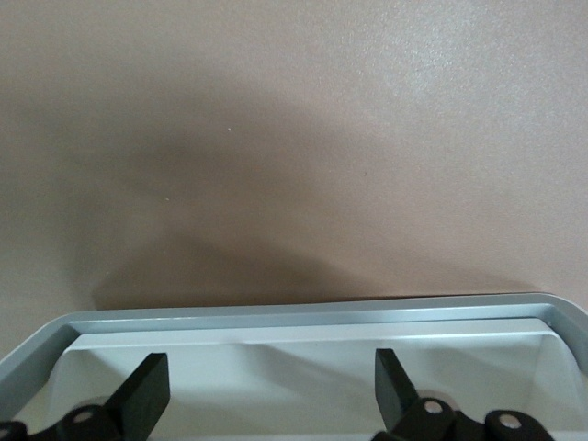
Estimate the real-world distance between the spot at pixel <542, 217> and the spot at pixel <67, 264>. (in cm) 25.7 centimetres
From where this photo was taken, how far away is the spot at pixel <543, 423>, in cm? 16.8 centimetres
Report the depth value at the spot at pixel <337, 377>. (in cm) 18.2 centimetres
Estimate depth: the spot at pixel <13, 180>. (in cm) 18.5 centimetres
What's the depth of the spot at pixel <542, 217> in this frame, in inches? 6.9 inches
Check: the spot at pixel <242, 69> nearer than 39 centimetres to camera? yes
